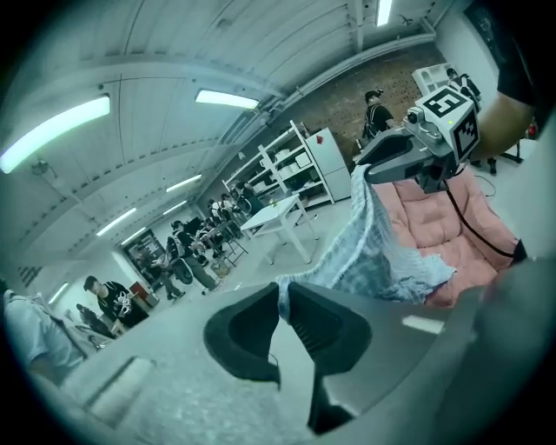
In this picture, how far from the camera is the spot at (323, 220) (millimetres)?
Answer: 2514 millimetres.
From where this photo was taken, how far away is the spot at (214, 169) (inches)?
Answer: 190.6 inches.
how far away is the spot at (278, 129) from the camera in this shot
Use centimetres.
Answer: 311.8 centimetres.
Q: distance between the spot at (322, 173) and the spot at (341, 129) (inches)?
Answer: 45.4 inches.
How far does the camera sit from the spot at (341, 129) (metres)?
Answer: 2.494 metres.
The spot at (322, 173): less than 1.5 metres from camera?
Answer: No.
